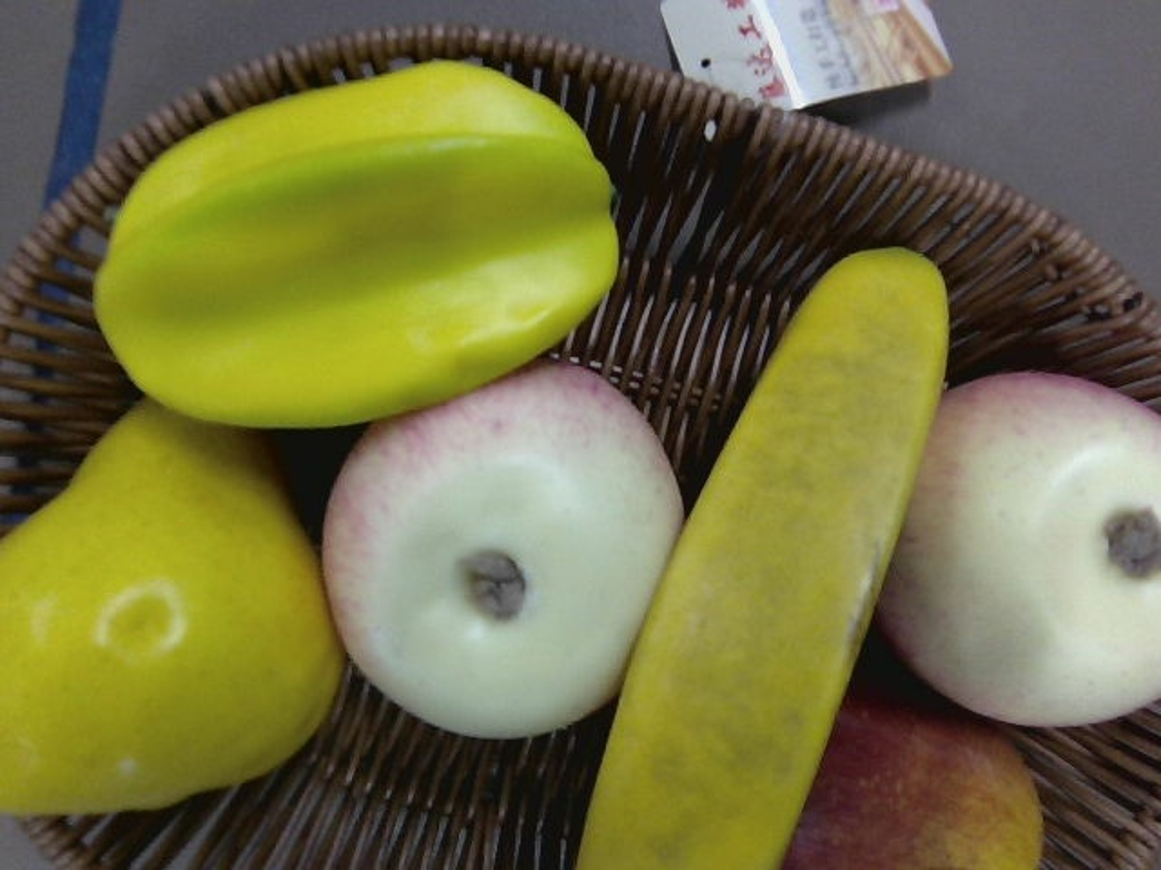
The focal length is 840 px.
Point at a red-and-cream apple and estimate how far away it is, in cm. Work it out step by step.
Position in the image: (501, 524)
Edge pixels: (338, 623), (682, 495)
Size in the image = sqrt((682 - 338)^2 + (623 - 495)^2) = 367 px
Actual size: about 7.2 cm
Distance from the camera = focal length * actual size / size in the image = 840 * 7.2 / 367 = 16.5 cm
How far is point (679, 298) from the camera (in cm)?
22.6
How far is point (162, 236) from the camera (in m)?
0.145
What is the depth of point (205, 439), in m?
0.175
